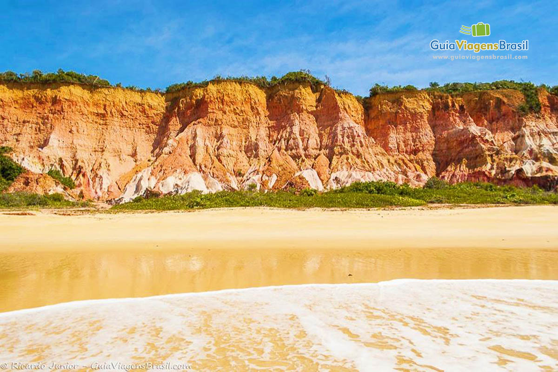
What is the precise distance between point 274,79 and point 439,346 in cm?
4617

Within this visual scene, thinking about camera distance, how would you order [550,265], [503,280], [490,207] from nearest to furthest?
[503,280], [550,265], [490,207]

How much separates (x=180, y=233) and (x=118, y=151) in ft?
108

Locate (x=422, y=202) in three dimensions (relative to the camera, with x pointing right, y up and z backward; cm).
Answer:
(887, -105, -2162)

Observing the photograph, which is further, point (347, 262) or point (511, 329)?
point (347, 262)

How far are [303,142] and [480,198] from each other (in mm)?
22294

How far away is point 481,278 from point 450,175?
124 feet

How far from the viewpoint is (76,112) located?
41.5 m

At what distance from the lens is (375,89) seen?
155 ft

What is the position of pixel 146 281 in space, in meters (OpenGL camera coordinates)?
(-2.33, -1.68, -6.19)

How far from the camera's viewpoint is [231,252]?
30.2 feet

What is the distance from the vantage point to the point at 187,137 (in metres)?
40.7

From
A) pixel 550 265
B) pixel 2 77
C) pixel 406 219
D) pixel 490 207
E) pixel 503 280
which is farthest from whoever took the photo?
pixel 2 77

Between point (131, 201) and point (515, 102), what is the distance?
4521 centimetres

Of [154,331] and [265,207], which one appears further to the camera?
[265,207]

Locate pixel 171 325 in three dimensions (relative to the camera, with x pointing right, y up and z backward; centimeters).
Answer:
(-118, -154, -387)

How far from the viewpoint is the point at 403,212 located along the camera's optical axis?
58.3ft

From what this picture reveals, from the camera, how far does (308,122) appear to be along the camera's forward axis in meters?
42.9

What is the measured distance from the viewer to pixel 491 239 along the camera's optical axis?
1109 cm

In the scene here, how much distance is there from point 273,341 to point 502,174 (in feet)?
133

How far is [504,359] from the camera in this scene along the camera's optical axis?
288 cm

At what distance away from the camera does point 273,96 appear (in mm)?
45281

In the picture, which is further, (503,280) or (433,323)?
(503,280)
